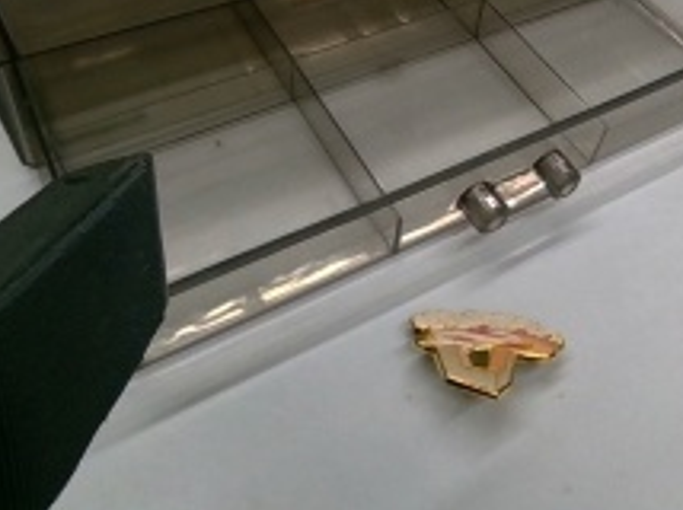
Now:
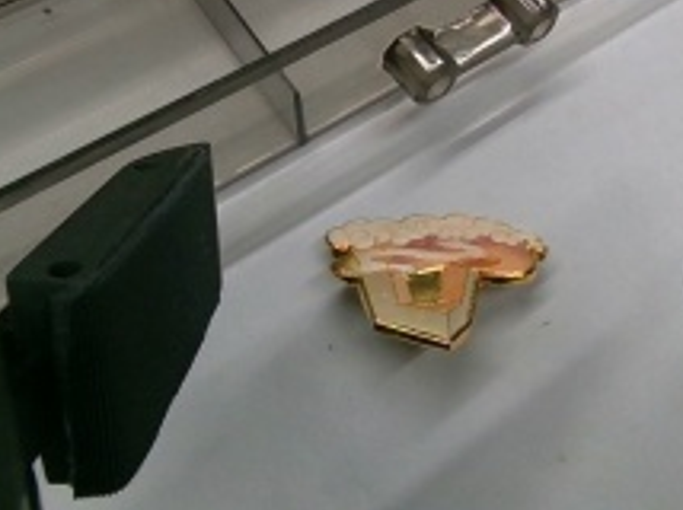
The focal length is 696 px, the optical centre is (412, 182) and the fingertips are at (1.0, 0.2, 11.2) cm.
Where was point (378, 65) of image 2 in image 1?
[453, 203]
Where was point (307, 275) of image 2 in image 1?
[395, 346]
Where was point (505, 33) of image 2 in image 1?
[540, 187]
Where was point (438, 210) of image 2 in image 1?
[489, 309]
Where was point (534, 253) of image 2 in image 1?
[555, 344]
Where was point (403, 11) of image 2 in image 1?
[477, 170]
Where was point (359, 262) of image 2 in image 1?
[434, 338]
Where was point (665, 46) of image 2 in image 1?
[657, 206]
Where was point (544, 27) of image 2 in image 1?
[570, 187]
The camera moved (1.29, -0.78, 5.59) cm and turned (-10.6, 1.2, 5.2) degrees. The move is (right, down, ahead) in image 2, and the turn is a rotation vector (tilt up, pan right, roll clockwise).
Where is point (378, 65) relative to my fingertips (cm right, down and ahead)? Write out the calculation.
Same point in image 1: (453, 203)
Lens distortion: small
With the camera's turn undone = (453, 203) rotated by (10.6, -1.2, -5.2) degrees = (435, 70)
Shift in x = 435 − 378 = 57 px
Pixels from centre = 435 − 412 = 23 px
Depth = (focal length × move right − pixels from centre × move ahead) / shift = (696 × 1.29 − 23 × 5.59) / 57 = (897.84 − 128.57) / 57 = 769.27 / 57 = 13.5 cm
Right of the camera = (x − centre x) × depth / focal length = (378 − 412) × 13.5 / 696 = -0.7 cm
Down from the camera = (y − centre y) × depth / focal length = (65 − 182) × 13.5 / 696 = -2.3 cm
Offset = (right, down, depth) − fingertips = (-0.7, -2.3, 13.5) − (1.0, 0.2, 11.2) = (-1.7, -2.5, 2.3) cm
If I closed now, would that point be between the fingertips? no
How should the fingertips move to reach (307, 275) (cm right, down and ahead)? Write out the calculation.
Same point in image 1: (395, 346)
Lens distortion: small
With the camera's turn undone = (395, 346) rotated by (10.6, -1.2, -5.2) degrees = (390, 216)
Shift in x = 390 − 307 = 83 px
Pixels from centre = 390 − 412 = -22 px
Depth = (focal length × move right − pixels from centre × move ahead) / shift = (696 × 1.29 − (-22) × 5.59) / 83 = (897.84 − (-122.98)) / 83 = 1020.82 / 83 = 12.3 cm
Right of the camera = (x − centre x) × depth / focal length = (307 − 412) × 12.3 / 696 = -1.9 cm
Down from the camera = (y − centre y) × depth / focal length = (275 − 182) × 12.3 / 696 = 1.6 cm
Offset = (right, down, depth) − fingertips = (-1.9, 1.6, 12.3) − (1.0, 0.2, 11.2) = (-2.9, 1.4, 1.1) cm
If I closed now, would that point be between the fingertips? maybe
